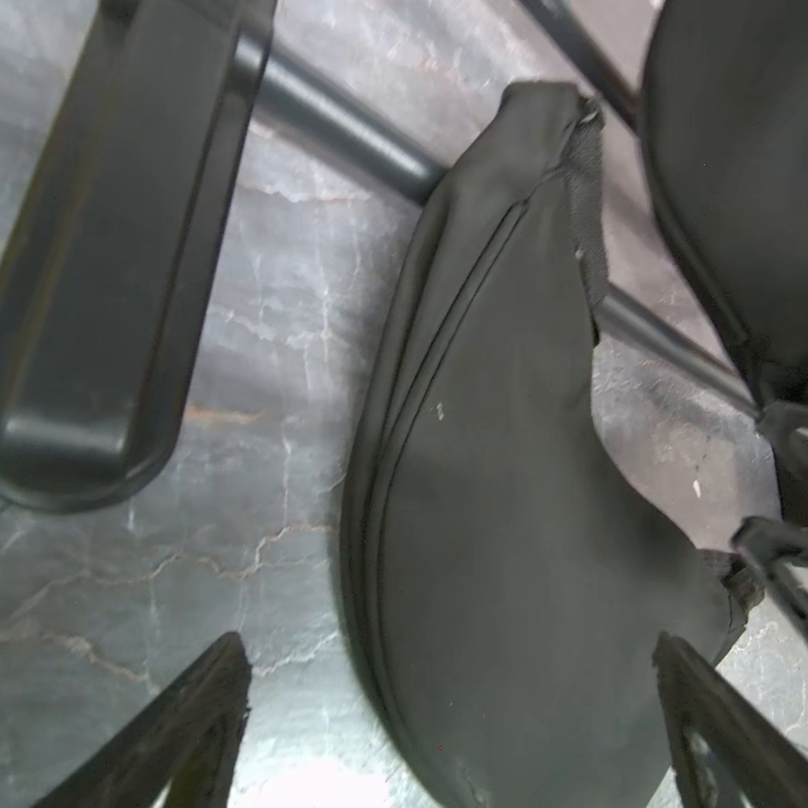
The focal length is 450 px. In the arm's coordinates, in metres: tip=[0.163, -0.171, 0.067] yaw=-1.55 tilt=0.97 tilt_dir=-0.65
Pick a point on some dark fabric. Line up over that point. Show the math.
Dark fabric: at (520, 576)
Spot straight below the gripper: (328, 613)
Offset right in the image ≈ 0.066 m
Offset up in the image ≈ 0.007 m
Image right, in the arm's axes = (cos(yaw), sin(yaw)) = (cos(-1.55), sin(-1.55)) = (0.021, -1.000)
Image up, in the arm's axes = (-sin(yaw), cos(yaw)) = (1.000, 0.021)
Move = offset right × image right + offset up × image up = 0.066 × (0.021, -1.000) + 0.007 × (1.000, 0.021) = (0.008, -0.066) m
New position = tip + move = (0.163, -0.171) + (0.008, -0.066) = (0.171, -0.237) m
Distance to move = √(0.008² + (-0.066)²) = 0.066 m
Lined up already (within 0.02 m)? 0.066 ≥ 0.02, so no
